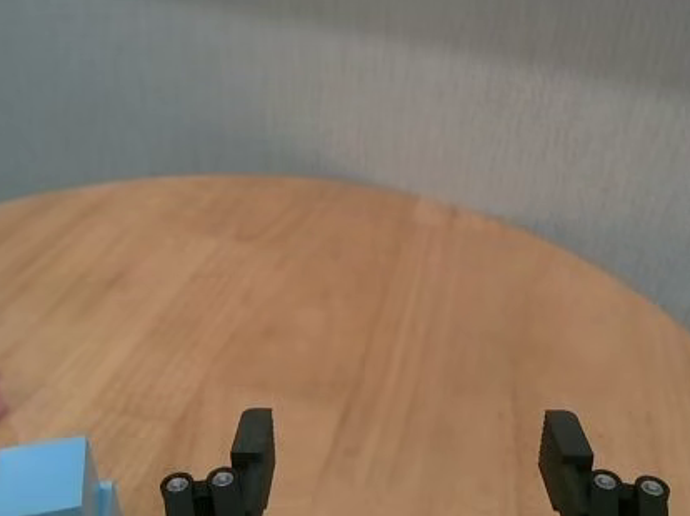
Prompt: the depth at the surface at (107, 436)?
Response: 31.0 cm, roughly.

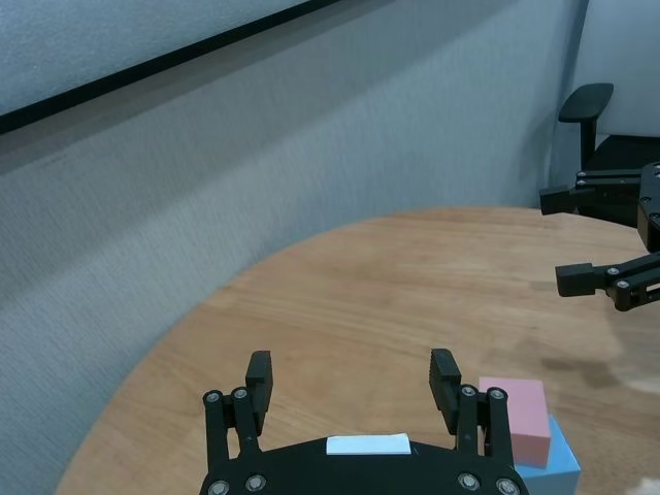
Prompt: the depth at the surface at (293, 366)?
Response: 36.2 cm, roughly.

